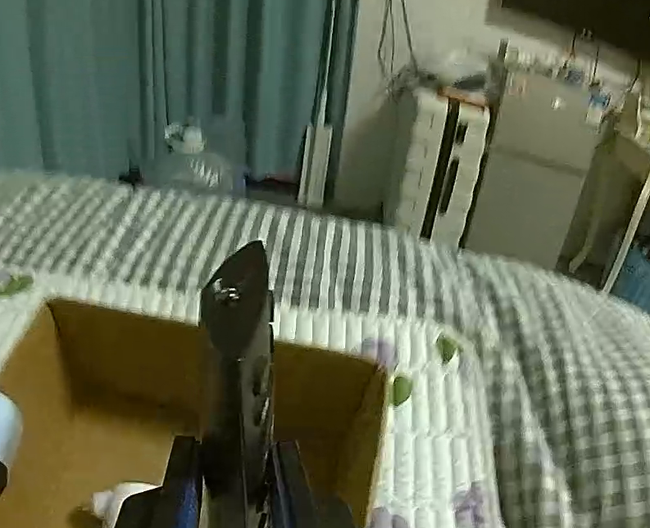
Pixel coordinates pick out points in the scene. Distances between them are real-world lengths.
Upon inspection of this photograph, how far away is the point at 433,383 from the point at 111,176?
1898 mm

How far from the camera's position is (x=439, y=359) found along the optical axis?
1.415 ft

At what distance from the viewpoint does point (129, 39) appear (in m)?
1.919

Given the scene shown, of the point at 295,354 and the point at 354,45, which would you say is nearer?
the point at 295,354

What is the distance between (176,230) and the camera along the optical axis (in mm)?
536

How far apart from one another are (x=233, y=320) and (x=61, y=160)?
5.798ft

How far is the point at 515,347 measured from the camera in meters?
0.453

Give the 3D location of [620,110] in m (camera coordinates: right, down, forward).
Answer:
(1.262, -0.663, 1.799)

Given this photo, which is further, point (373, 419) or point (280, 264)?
point (280, 264)

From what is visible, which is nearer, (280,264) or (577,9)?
(280,264)

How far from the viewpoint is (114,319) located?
29.3 cm

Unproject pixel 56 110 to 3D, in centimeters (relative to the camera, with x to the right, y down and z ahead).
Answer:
(-87.0, -54.5, 147.5)

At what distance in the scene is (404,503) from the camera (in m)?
0.323

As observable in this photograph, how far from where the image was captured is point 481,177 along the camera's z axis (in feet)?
5.734

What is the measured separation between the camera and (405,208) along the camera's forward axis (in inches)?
70.84

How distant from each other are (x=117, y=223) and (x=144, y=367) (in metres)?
0.265

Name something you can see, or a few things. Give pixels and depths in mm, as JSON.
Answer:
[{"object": "checked bedspread", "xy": [605, 394], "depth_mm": 356}]

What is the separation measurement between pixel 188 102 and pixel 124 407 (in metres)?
2.038
